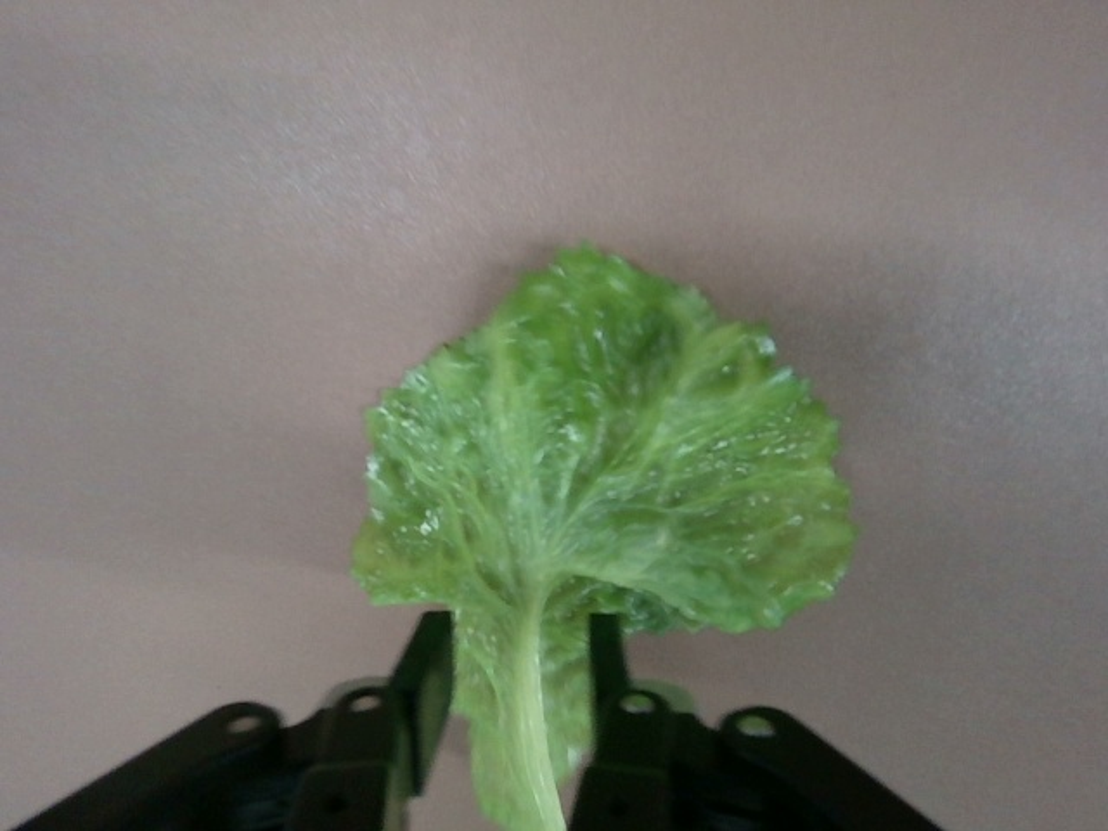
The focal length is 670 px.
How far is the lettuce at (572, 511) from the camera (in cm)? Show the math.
Physical span ~ 10.2 cm
Endpoints: (435, 355), (673, 627)
Span in pixels = sqrt((673 - 435)**2 + (627 - 355)**2) = 361 px
Depth = focal length * physical span / span in pixels = 670 * 10.2 / 361 = 18.9 cm
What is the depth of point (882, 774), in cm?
20.9
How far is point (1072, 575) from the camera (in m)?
0.188
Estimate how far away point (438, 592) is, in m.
0.185
